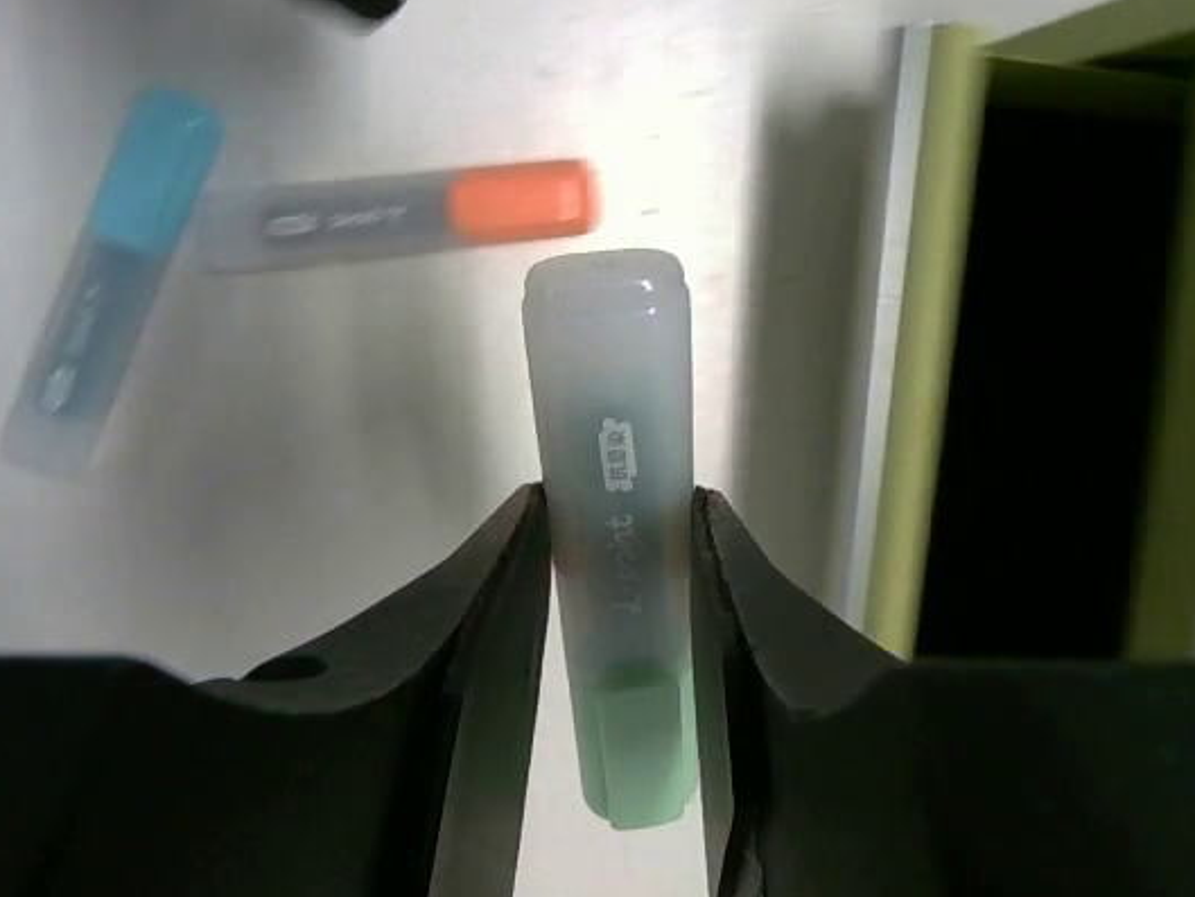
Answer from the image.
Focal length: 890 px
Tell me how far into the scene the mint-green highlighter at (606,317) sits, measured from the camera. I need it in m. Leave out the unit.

0.129

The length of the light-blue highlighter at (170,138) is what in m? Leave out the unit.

0.123

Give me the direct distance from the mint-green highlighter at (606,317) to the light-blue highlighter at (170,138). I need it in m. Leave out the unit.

0.188

